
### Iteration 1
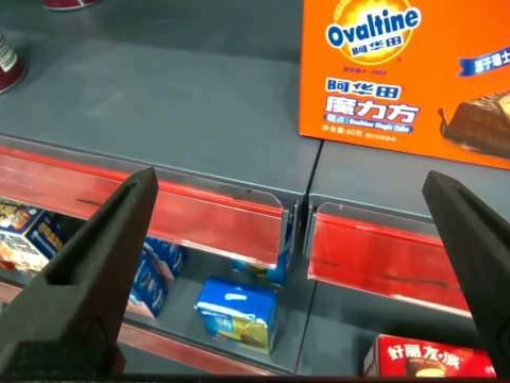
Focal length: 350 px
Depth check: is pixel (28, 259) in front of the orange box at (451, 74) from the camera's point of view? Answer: No.
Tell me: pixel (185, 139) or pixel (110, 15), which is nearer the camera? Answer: Pixel (185, 139).
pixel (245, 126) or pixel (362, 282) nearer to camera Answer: Pixel (362, 282).
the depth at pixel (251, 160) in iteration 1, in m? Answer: Around 0.216 metres.

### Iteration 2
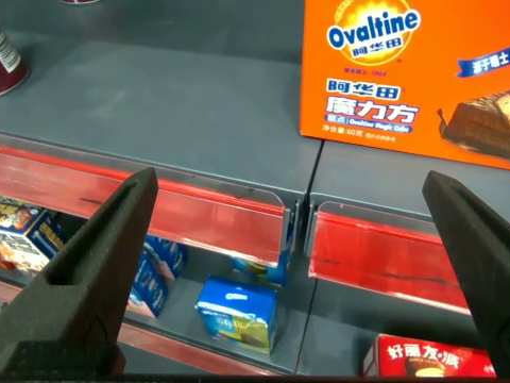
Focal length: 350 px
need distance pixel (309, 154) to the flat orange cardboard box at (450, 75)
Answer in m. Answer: Around 0.088 metres.

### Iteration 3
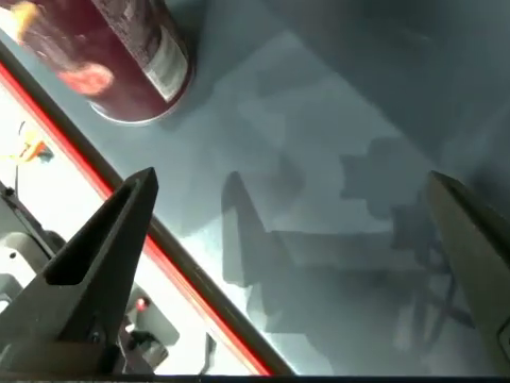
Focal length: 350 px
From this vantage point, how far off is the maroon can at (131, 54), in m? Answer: Around 0.154 metres.
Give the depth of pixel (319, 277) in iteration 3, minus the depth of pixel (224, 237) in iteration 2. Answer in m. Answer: -0.029 metres.
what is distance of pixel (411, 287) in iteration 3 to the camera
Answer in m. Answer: Around 0.185 metres.
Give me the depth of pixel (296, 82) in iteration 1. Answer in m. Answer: Around 0.266 metres.
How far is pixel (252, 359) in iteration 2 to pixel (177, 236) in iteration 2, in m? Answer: Around 0.337 metres.
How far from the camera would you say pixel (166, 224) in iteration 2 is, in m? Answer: Around 0.228 metres.
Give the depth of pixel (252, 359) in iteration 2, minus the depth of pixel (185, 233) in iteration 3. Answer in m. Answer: 0.291 metres.
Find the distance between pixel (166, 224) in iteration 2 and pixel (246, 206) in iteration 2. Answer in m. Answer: Around 0.061 metres.
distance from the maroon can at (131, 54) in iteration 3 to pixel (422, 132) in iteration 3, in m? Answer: Around 0.162 metres.
